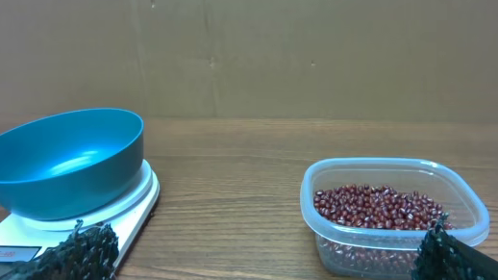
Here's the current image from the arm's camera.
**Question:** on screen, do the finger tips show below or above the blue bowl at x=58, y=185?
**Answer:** below

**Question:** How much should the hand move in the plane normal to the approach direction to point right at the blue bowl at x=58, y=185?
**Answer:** left by 195 millimeters and down by 92 millimeters

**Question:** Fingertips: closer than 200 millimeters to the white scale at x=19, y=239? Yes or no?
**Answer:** no

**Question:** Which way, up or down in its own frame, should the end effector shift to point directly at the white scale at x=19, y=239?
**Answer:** down

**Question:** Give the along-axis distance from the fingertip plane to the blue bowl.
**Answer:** approx. 163 millimeters

